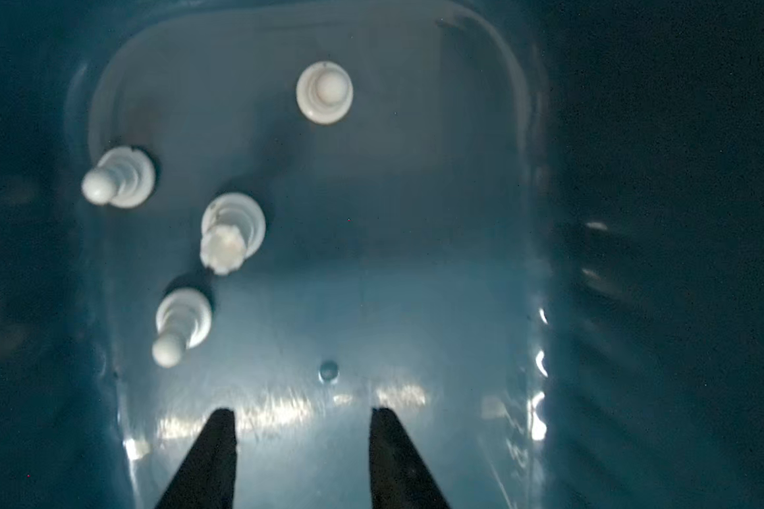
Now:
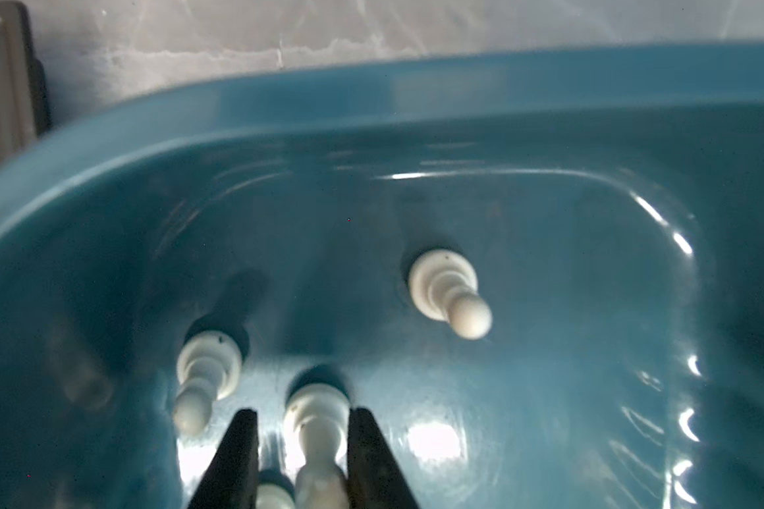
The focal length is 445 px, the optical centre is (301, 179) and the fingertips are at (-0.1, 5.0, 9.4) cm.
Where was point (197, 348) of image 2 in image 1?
[114, 153]
